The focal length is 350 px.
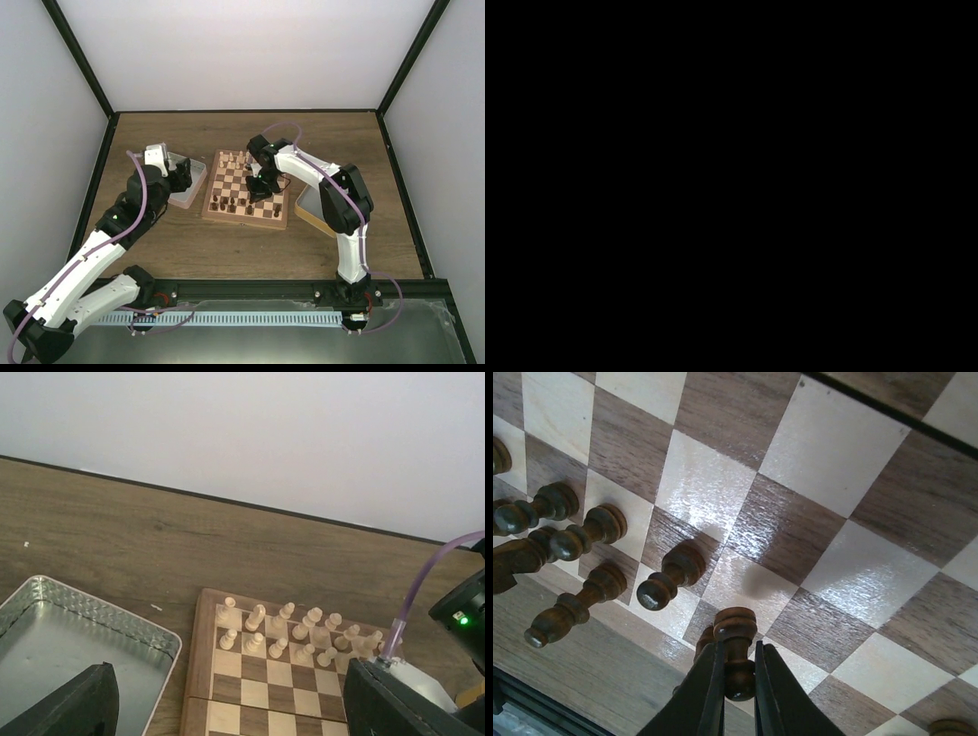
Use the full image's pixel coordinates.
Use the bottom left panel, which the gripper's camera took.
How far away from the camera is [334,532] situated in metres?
0.68

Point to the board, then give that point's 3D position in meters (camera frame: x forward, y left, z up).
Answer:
(279,696), at (0.382, -0.040, -0.155)

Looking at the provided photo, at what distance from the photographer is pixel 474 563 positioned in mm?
783

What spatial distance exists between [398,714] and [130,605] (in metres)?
0.40

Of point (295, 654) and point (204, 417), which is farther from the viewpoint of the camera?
point (204, 417)

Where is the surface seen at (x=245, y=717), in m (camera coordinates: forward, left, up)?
(0.353, -0.003, -0.164)

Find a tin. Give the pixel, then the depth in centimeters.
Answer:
(29, 641), 35.5 centimeters

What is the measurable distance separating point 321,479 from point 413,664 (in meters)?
0.35

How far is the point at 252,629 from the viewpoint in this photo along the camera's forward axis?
428mm

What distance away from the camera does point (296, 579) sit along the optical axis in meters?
0.56

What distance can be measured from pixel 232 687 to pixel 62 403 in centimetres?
45.8

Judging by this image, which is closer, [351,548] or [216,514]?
[216,514]

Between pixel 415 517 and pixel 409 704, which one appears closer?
pixel 409 704

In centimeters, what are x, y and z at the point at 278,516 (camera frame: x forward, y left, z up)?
(65.6, -6.5, 6.9)

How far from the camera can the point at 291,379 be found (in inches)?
20.39

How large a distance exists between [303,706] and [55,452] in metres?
0.52

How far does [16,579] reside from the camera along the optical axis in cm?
39.5

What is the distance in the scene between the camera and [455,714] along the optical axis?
275 millimetres

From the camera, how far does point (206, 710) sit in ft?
1.13
